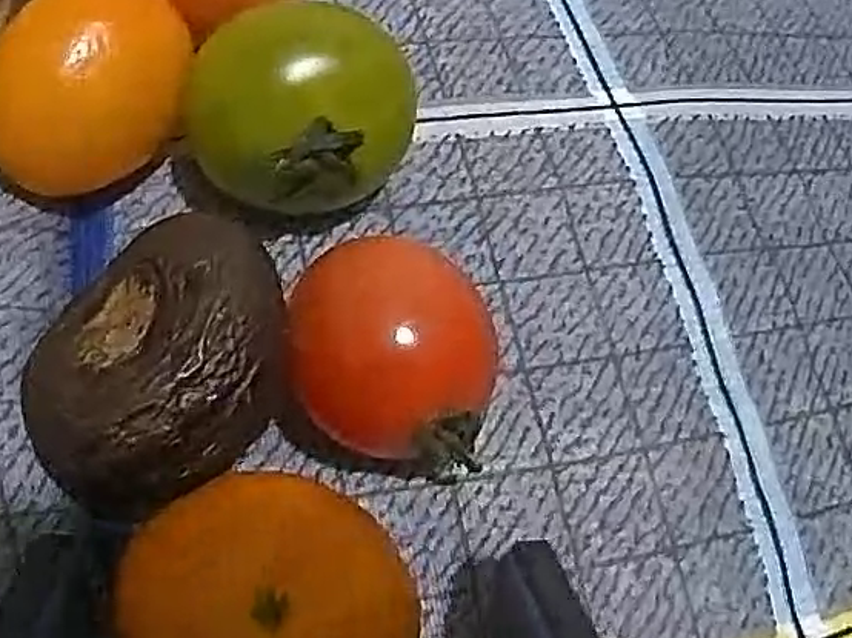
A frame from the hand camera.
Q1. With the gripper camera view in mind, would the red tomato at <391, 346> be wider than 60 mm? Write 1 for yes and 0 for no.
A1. 0

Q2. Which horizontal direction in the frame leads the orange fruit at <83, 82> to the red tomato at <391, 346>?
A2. right

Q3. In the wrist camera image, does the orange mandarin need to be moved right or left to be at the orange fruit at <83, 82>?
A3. left

